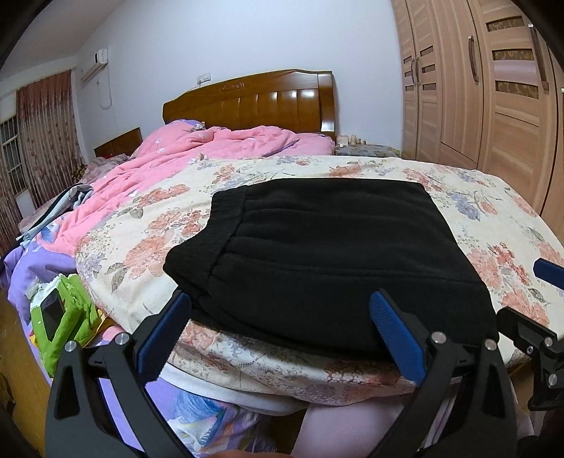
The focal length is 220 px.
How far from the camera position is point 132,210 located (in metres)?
0.42

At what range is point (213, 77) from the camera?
1.67 m

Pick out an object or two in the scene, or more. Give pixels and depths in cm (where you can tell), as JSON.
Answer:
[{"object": "wooden headboard", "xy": [253, 99], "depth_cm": 162.2}, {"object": "black pants", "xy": [324, 253], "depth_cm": 17.5}, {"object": "pink quilt", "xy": [197, 155]}, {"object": "wardrobe", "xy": [493, 99]}, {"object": "green toy phone", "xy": [60, 313]}, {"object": "floral bedspread", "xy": [493, 211]}]

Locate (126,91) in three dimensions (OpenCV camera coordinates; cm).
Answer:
(-206.6, -187.3, 187.5)

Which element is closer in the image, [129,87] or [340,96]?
[340,96]

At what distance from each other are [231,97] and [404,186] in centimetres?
189.4

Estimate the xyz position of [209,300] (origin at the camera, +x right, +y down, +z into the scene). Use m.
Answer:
(-0.056, 0.054, 0.159)

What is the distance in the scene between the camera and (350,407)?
15.9 centimetres

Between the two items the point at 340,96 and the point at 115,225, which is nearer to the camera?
the point at 115,225

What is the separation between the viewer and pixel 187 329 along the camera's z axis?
19.1 centimetres

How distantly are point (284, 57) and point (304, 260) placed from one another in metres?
2.00

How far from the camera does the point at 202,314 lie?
18.5cm

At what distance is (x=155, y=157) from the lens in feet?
3.64

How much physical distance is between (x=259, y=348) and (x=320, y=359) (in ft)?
0.18

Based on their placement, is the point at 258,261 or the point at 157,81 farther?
the point at 157,81

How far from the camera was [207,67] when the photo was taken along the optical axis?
5.300ft

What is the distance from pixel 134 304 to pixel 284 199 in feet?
0.77

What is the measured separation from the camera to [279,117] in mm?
1625
